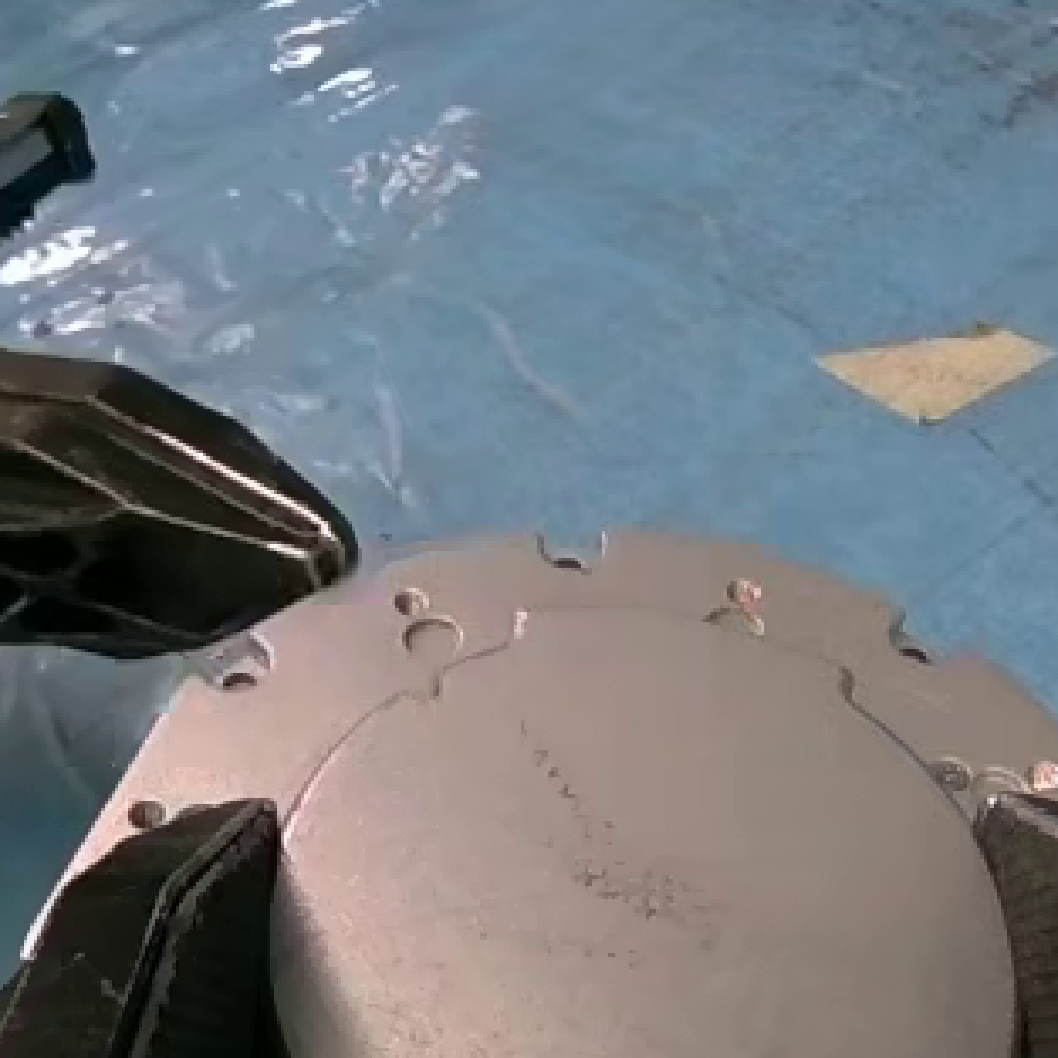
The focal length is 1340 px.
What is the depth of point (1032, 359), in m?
0.204
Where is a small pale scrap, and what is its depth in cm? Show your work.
Pixel: (924, 376)
Edges: (859, 391), (1052, 356)
Size in pixels = √((1052 - 859)² + (391 - 356)²) = 196 px
Real size ≈ 2.9 cm
Distance = focal length · real size / size in pixels = 1340 · 2.9 / 196 = 19.8 cm
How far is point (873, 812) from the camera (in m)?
0.100
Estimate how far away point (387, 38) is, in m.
0.379
